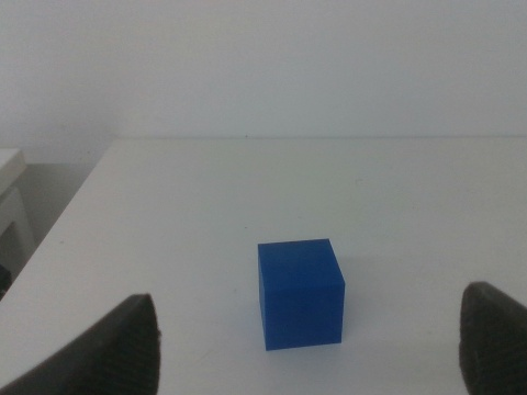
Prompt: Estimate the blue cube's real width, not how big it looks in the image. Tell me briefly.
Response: The blue cube measures 0.053 m across.

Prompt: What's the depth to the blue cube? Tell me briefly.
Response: The blue cube lies at roughly 0.307 m from the camera.

